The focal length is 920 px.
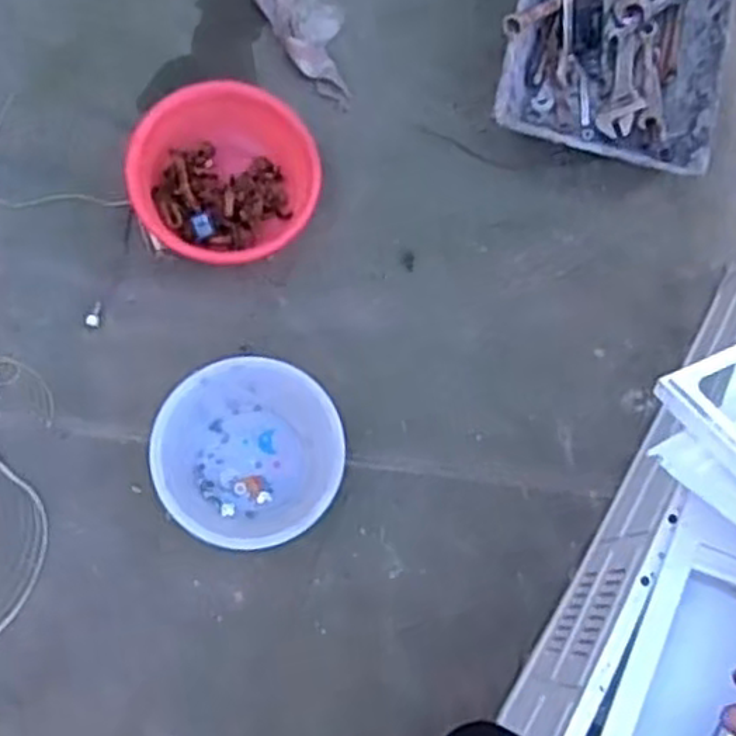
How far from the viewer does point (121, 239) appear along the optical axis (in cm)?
130.4

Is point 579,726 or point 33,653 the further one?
point 33,653

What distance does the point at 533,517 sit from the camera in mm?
1213

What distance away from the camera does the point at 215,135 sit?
133.3cm

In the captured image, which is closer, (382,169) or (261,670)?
(261,670)

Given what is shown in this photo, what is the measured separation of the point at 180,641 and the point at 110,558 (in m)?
0.15

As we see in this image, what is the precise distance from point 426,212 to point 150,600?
0.67m

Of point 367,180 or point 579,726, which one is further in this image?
point 367,180

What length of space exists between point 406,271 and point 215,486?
0.41 metres

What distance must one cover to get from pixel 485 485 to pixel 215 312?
0.44 meters

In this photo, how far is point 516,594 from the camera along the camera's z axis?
1202mm

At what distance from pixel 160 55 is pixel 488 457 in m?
0.76

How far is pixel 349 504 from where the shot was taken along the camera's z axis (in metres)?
1.25

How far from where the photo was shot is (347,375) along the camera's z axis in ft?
4.18

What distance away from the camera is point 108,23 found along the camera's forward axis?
134.4cm

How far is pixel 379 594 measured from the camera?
122.3 centimetres

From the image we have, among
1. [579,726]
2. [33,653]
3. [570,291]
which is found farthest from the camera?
[570,291]

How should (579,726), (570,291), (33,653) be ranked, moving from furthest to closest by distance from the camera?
(570,291), (33,653), (579,726)

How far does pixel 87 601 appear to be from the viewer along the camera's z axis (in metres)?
1.20

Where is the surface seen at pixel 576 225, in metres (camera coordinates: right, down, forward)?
(0.313, -0.211, 1.399)

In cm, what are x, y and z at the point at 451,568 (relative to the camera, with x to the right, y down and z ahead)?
(11.2, 27.2, 122.4)

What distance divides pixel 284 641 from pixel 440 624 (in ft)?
0.69

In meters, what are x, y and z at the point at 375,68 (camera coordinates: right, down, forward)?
(0.010, -0.435, 1.370)
